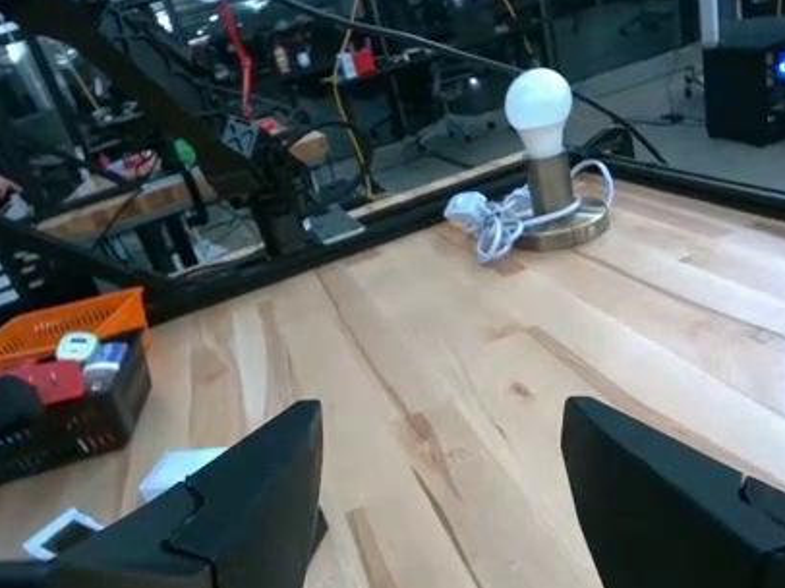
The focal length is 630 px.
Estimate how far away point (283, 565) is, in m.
0.08
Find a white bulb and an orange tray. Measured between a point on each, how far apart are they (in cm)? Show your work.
White bulb: pixel (540, 91), depth ≈ 57.4 cm
Orange tray: pixel (111, 322), depth ≈ 55.5 cm
Gap in the image plane ≈ 43.6 cm
Depth gap = 57.4 - 55.5 = 1.9 cm
Straight-line distance = sqrt(gap in the image plane^2 + depth gap^2) = sqrt(43.6^2 + 1.9^2) = 43.6 cm
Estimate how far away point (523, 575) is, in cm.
27.2
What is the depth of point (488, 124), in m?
4.35
